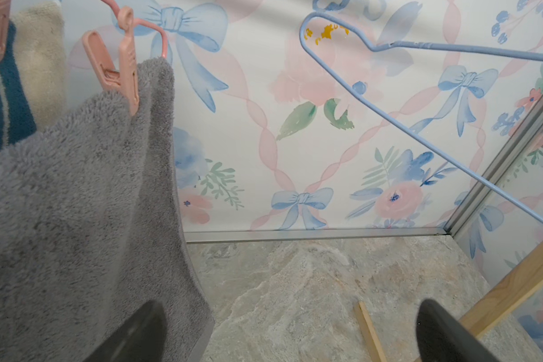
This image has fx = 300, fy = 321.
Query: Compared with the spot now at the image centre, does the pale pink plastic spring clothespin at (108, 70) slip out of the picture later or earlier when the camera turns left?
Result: later
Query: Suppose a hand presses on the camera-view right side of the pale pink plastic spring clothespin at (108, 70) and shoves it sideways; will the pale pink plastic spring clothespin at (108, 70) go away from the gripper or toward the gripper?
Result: away from the gripper
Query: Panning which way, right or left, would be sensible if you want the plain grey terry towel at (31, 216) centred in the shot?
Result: left
